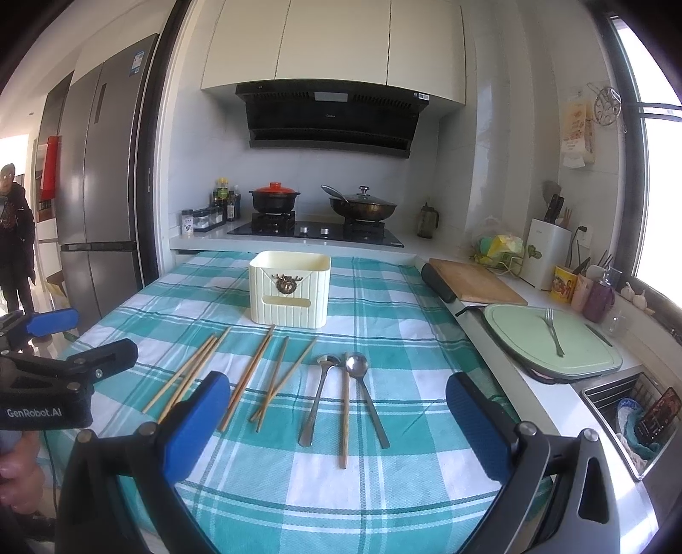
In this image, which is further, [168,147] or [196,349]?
[168,147]

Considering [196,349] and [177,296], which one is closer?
[196,349]

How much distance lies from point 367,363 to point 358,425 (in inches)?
5.47

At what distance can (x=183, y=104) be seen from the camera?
75.8cm

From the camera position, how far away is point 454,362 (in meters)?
0.450

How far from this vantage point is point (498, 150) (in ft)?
2.770

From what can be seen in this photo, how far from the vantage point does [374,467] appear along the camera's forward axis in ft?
0.837

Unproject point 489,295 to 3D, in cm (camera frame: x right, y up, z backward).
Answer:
(38.6, 0.0, -58.1)

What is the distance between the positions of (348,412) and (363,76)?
4.026 ft

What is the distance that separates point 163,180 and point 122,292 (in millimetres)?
600

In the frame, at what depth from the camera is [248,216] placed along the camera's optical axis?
1470mm

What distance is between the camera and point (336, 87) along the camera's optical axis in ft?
2.890

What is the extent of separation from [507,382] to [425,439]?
0.593 feet

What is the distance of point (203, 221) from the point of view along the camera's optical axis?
41.42 inches

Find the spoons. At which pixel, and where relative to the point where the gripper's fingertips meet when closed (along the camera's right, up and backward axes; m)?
(317, 396), offset (-0.028, -0.107, -0.220)

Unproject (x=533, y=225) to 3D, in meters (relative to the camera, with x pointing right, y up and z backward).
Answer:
(0.749, 0.265, -0.762)

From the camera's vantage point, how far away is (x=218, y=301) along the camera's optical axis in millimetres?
596

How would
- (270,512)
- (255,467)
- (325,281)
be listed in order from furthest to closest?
(325,281) → (255,467) → (270,512)
